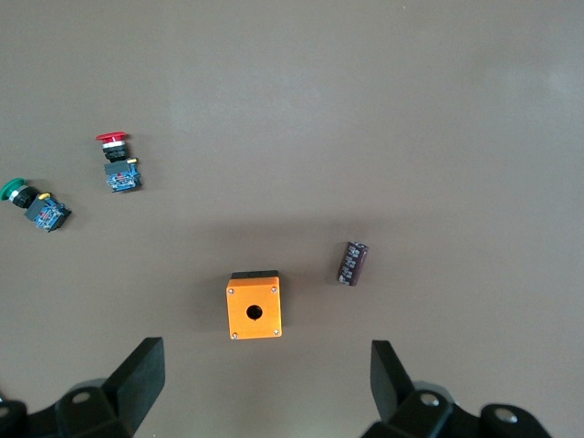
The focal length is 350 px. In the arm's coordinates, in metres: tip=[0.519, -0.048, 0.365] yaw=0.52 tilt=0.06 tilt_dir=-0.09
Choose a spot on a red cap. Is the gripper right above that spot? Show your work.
Red cap: at (110, 137)
Where the gripper would land: (273, 224)
Offset right in the image ~ -0.215 m
Offset up in the image ~ 0.126 m
Image right, in the arm's axes = (cos(yaw), sin(yaw)) = (cos(0.52), sin(0.52)) = (0.868, 0.497)
Image up, in the arm's axes = (-sin(yaw), cos(yaw)) = (-0.497, 0.868)
Move = offset right * image right + offset up * image up = -0.215 * (0.868, 0.497) + 0.126 * (-0.497, 0.868) = (-0.249, 0.003) m
New position = tip + move = (0.519, -0.048) + (-0.249, 0.003) = (0.270, -0.045) m
Distance to move = sqrt((-0.249)**2 + 0.003**2) = 0.249 m
Lined up (within 0.02 m)? 0.249 >= 0.02, so no
